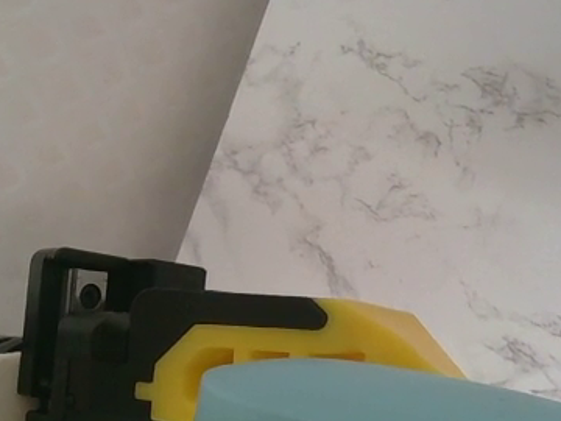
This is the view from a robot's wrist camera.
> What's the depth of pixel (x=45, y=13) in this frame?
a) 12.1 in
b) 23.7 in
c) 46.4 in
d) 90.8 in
b
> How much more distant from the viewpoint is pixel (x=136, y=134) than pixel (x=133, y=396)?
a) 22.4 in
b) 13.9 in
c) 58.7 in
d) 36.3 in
a
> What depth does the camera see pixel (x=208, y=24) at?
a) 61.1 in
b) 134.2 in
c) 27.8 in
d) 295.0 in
c
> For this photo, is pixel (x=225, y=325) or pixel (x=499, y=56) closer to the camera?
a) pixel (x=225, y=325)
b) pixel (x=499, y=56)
a
